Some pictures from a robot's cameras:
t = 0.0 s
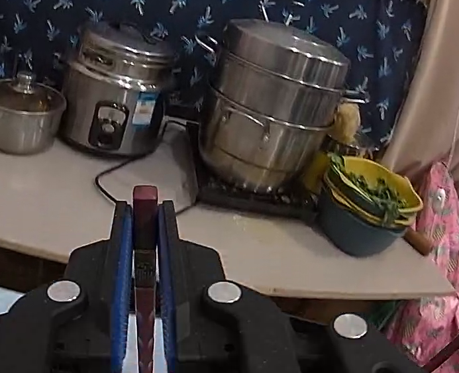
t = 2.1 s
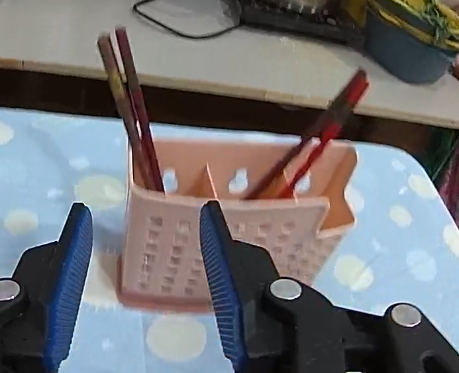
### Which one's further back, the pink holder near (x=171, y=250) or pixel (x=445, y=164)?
pixel (x=445, y=164)

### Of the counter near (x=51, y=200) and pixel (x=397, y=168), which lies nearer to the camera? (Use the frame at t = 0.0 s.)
the counter near (x=51, y=200)

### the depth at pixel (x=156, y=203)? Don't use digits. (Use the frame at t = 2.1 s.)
twenty-five centimetres

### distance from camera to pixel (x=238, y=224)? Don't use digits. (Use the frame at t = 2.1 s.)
twenty-eight centimetres

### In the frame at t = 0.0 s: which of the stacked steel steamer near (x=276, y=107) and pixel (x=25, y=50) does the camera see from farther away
pixel (x=25, y=50)

